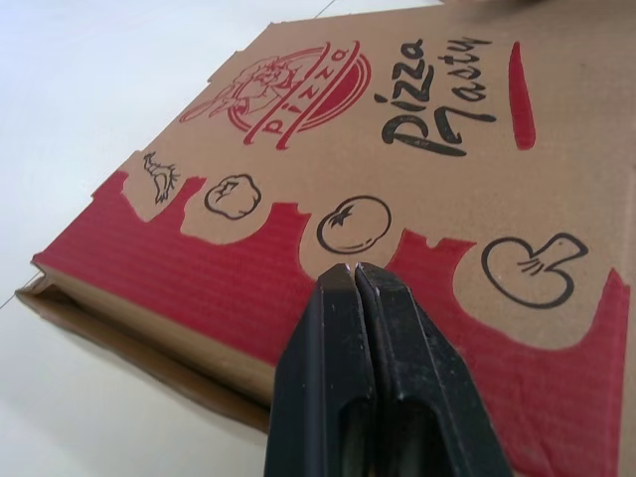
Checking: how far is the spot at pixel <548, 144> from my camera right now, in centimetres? 11.9 cm
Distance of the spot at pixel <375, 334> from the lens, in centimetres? 7.0 cm
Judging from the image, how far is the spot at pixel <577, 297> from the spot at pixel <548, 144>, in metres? 0.053 m
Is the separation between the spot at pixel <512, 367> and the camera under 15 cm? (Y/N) Y
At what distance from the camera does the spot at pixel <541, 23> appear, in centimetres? 15.8 cm
